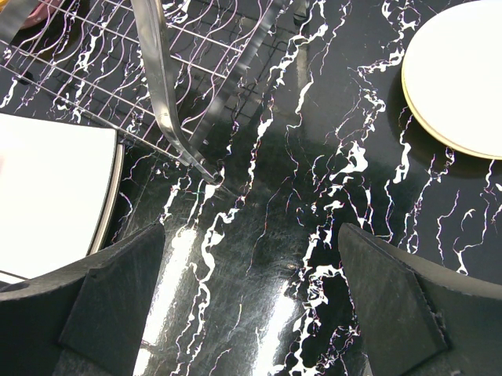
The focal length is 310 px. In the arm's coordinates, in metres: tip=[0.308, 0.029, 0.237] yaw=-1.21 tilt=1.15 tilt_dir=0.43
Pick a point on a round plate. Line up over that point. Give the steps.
Round plate: pixel (452, 70)
Where the gripper would land: (283, 258)
Gap right in the image ≈ 0.212 m
Gap up in the image ≈ 0.216 m
Image right, in the arm's axes = (cos(yaw), sin(yaw)) = (cos(-1.21), sin(-1.21)) = (0.353, -0.936)
Image up, in the arm's axes = (-sin(yaw), cos(yaw)) = (0.936, 0.353)
Move = gap right × image right + gap up × image up = 0.212 × (0.353, -0.936) + 0.216 × (0.936, 0.353) = (0.277, -0.122) m
New position = tip + move = (0.308, 0.029) + (0.277, -0.122) = (0.585, -0.093) m
Distance to move = √(0.277² + (-0.122)²) = 0.303 m
Lined up before the move (within 0.02 m)? 0.303 ≥ 0.02, so no
